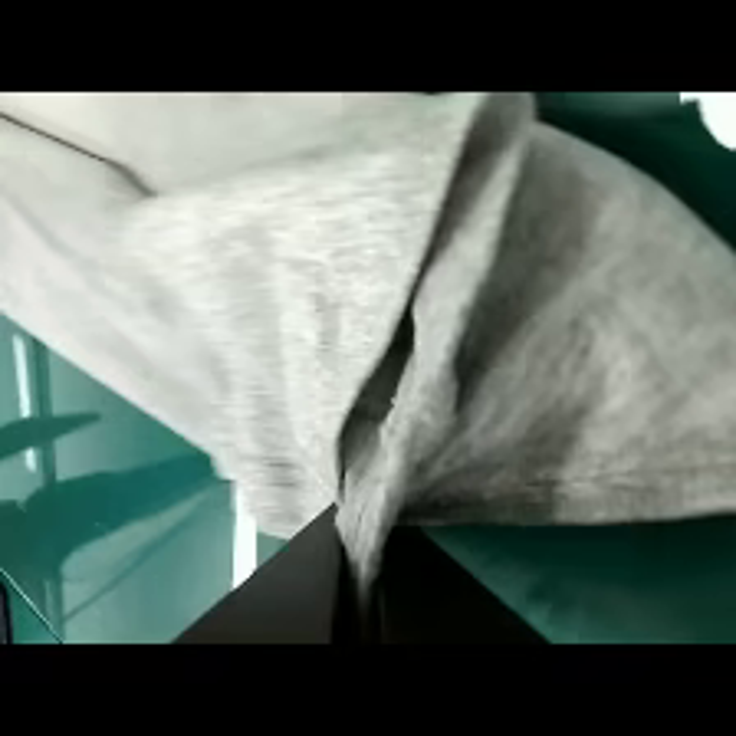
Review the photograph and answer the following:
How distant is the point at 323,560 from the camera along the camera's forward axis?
135mm

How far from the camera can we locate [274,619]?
0.362 feet
